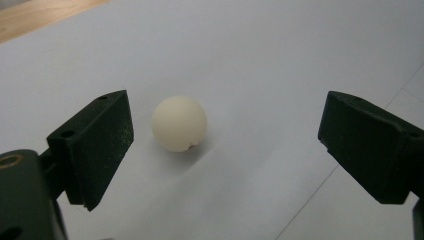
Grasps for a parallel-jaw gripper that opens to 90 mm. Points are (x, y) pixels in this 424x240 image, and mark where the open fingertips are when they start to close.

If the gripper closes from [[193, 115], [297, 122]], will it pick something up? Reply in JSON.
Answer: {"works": false, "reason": "finger_hits_object"}

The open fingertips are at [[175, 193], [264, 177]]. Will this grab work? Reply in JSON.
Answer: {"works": false, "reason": "misses"}

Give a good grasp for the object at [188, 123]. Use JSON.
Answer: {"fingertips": [[140, 141], [220, 127]]}

